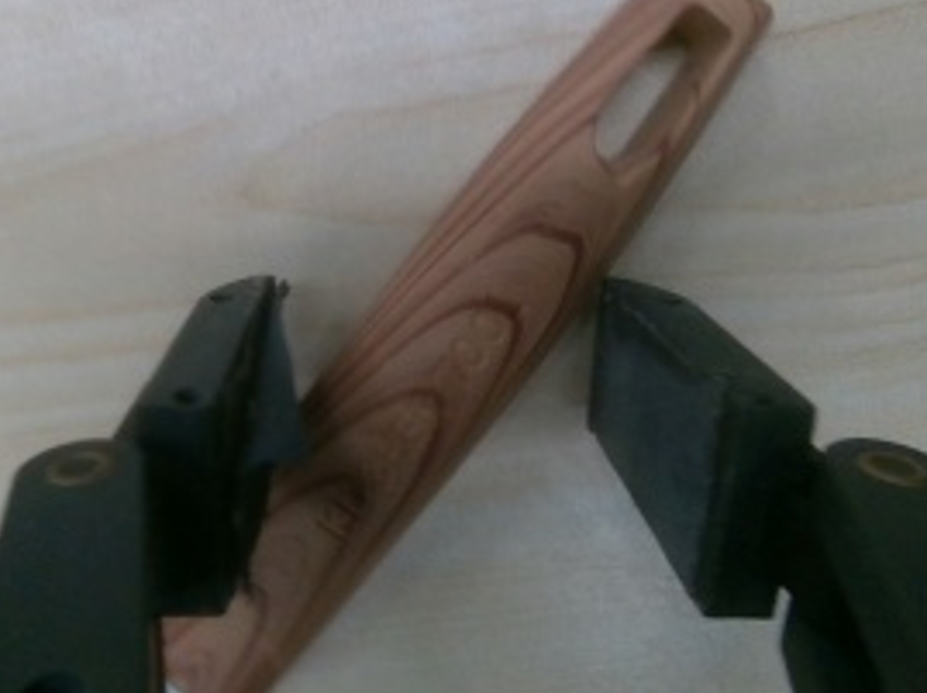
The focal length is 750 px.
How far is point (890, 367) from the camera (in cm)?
11.4
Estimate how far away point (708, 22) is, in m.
0.091
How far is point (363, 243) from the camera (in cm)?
11.6
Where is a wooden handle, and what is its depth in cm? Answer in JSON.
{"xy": [494, 284], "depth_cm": 9.1}
